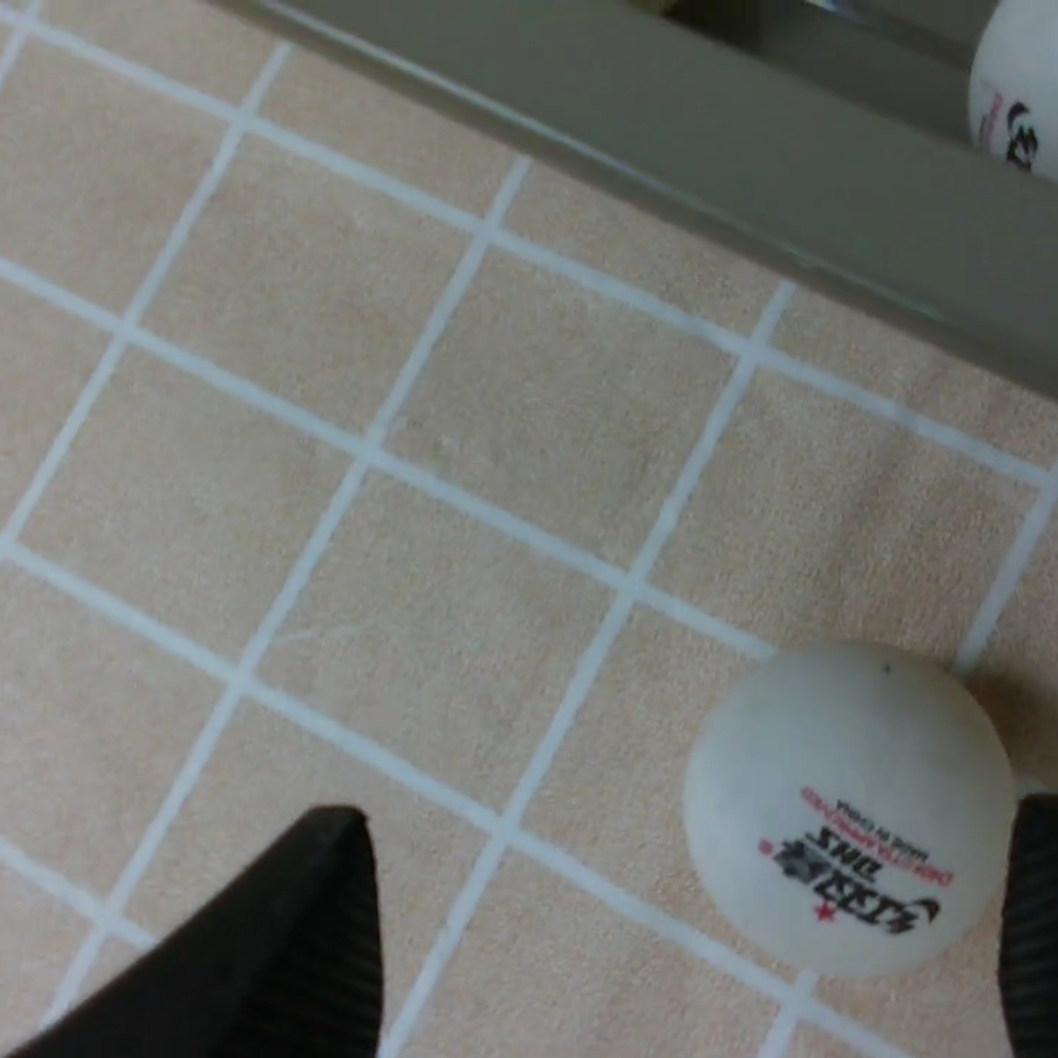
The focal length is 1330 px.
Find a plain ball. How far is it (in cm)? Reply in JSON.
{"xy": [851, 795], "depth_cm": 14.7}
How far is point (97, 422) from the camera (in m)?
0.217
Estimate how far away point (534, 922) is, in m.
0.190
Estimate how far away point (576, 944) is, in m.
0.188
